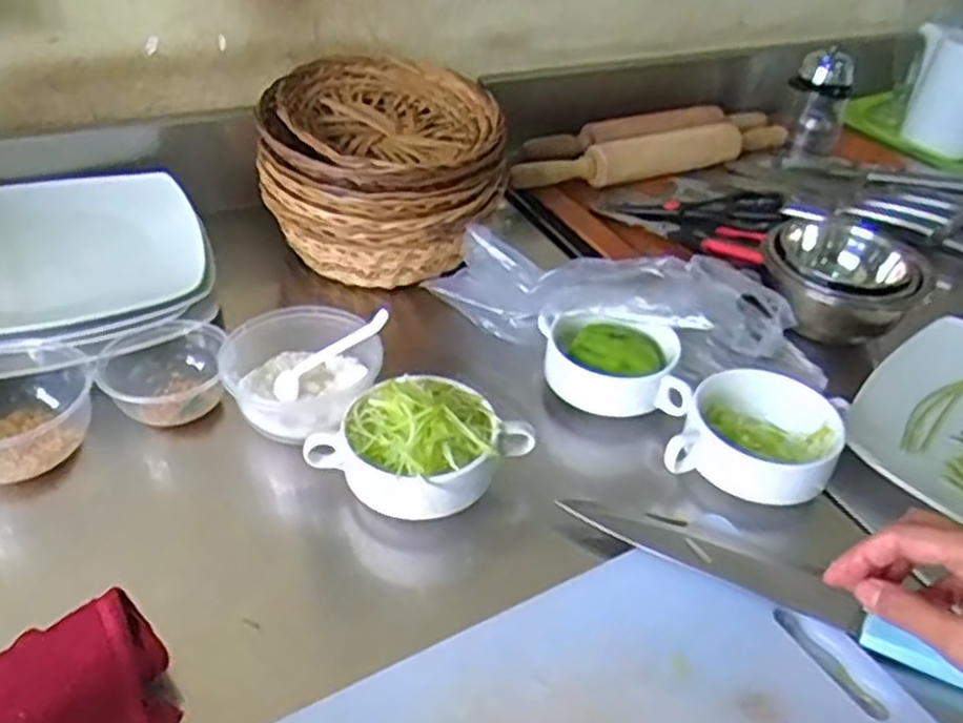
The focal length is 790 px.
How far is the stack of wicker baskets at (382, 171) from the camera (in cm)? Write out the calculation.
Edges: (256, 171), (508, 171)
Actual size ≈ 23.9 cm
Size in pixels = 508 - 256 = 252 px
Distance from the camera = focal length × actual size / size in pixels = 790 × 23.9 / 252 = 74.9 cm
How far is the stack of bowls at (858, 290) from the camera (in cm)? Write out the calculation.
Edges: (771, 280), (935, 280)
Actual size ≈ 15.0 cm
Size in pixels = 935 - 771 = 164 px
Distance from the camera = focal length × actual size / size in pixels = 790 × 15.0 / 164 = 72.3 cm
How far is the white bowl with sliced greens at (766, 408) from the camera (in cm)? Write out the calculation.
Edges: (688, 408), (836, 463)
Actual size ≈ 11.2 cm
Size in pixels = √((836 - 688)² + (463 - 408)²) = 158 px
Distance from the camera = focal length × actual size / size in pixels = 790 × 11.2 / 158 = 56.0 cm
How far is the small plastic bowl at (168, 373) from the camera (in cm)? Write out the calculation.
Edges: (95, 381), (222, 381)
Actual size ≈ 9.5 cm
Size in pixels = 222 - 95 = 127 px
Distance from the camera = focal length × actual size / size in pixels = 790 × 9.5 / 127 = 59.1 cm
